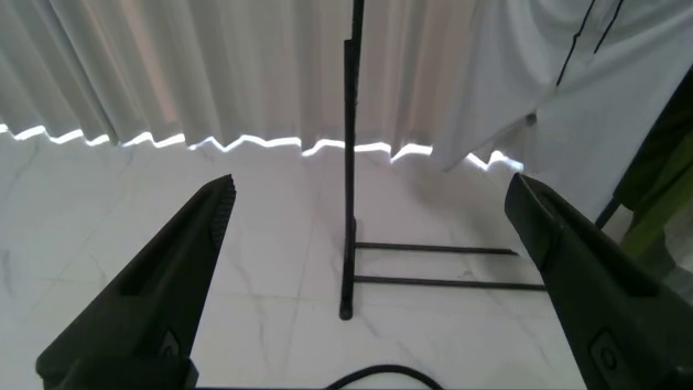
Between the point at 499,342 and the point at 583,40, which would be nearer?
the point at 583,40

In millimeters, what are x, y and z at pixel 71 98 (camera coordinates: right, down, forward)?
(-1153, -404, 1474)

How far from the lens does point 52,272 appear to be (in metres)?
1.157

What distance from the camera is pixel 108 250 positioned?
1.234 m

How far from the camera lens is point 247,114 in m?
1.594

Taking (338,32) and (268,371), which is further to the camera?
(338,32)

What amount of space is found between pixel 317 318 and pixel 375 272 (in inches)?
10.06

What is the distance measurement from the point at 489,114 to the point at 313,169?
94.5 cm

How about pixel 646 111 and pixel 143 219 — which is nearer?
pixel 646 111

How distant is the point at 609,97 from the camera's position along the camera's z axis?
2.144 feet

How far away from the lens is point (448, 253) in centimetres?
130.1

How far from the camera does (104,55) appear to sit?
1.384 meters

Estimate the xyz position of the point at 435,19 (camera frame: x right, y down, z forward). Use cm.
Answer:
(33.0, -65.1, 133.0)

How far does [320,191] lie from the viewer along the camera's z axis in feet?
5.036

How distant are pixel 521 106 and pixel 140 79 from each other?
1.418m

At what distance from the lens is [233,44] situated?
1.382 metres

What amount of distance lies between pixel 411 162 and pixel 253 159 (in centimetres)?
74.3

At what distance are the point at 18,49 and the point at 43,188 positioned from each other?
0.541m

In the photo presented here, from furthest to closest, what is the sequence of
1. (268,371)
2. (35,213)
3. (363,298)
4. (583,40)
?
(35,213)
(363,298)
(268,371)
(583,40)

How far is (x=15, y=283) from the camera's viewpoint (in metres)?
1.119

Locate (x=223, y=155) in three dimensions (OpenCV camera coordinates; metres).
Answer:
(-0.582, -0.184, 1.691)

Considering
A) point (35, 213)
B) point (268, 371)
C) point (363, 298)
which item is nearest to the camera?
point (268, 371)

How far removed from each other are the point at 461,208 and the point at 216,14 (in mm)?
1206
